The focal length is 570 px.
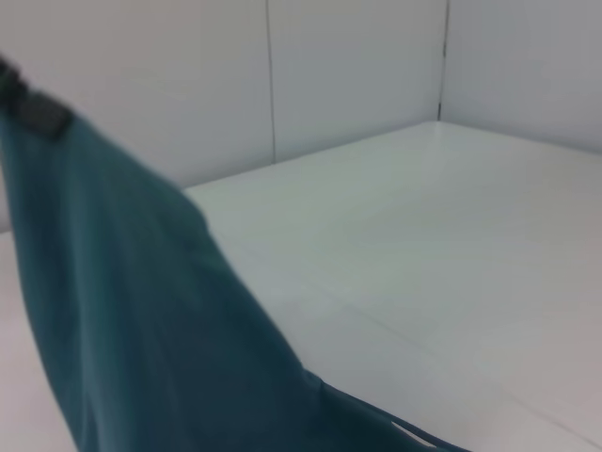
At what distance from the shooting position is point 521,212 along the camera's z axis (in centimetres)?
70.4

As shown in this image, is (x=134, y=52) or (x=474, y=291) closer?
(x=474, y=291)

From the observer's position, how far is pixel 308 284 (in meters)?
0.549

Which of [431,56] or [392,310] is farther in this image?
[431,56]

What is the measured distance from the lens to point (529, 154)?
0.913 meters

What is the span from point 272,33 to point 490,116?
461mm

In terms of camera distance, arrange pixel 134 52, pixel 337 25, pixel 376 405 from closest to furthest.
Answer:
pixel 376 405 → pixel 134 52 → pixel 337 25

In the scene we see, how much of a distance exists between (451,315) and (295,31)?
54.0 cm

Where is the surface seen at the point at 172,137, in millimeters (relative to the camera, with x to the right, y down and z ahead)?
(-183, -123, 781)

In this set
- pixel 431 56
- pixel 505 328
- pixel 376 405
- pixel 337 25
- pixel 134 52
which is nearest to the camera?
pixel 376 405

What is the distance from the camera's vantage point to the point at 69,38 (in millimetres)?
649

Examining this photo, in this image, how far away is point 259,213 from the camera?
72.5 cm

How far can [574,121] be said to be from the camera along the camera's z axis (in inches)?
36.84

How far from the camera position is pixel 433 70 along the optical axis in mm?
1116

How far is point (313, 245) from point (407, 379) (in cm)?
24.7

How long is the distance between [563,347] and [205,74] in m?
0.563

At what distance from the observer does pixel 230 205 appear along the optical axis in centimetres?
75.0

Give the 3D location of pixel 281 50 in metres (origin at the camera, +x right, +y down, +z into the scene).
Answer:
(-0.037, -0.265, 0.853)

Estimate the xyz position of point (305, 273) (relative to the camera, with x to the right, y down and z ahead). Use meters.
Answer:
(-0.002, 0.046, 0.570)

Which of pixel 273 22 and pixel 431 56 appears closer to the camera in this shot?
pixel 273 22

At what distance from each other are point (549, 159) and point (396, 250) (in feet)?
1.334

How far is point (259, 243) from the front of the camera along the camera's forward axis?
25.18 inches

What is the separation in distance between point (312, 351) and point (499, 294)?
191 mm
